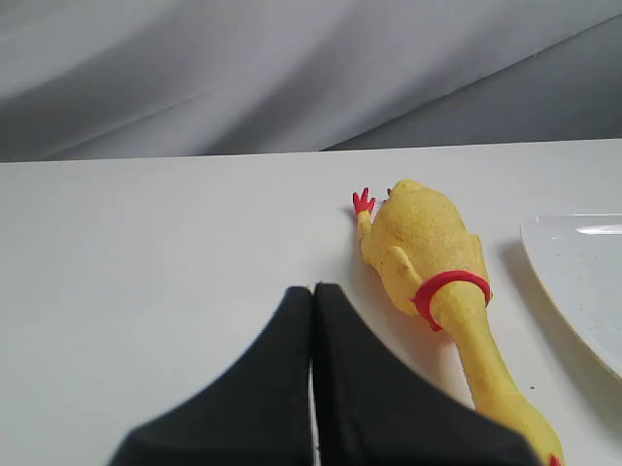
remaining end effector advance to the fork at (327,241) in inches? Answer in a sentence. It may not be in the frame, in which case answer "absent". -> absent
Is a chicken visible? -> Yes
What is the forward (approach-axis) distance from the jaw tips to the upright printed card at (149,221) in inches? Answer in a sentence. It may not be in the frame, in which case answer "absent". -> absent
